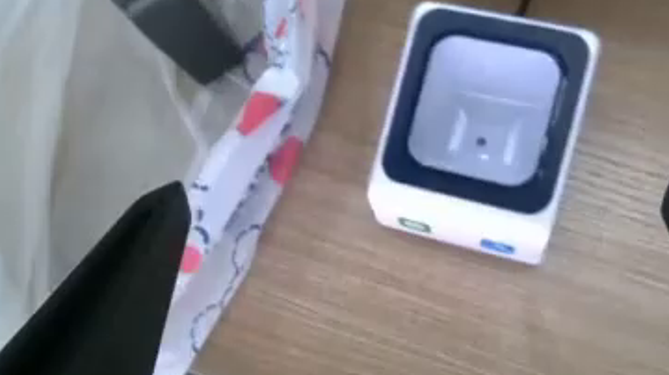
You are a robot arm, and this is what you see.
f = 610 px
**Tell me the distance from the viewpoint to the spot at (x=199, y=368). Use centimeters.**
It's about 35.5 cm away.

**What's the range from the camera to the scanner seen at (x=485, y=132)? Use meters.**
The camera is 0.289 m from the scanner seen at (x=485, y=132).

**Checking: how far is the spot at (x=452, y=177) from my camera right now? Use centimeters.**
29.1 cm.

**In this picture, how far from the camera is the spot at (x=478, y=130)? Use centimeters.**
About 29.1 cm from the camera.

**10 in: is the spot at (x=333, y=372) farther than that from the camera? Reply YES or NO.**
YES

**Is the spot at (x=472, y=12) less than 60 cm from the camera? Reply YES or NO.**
YES

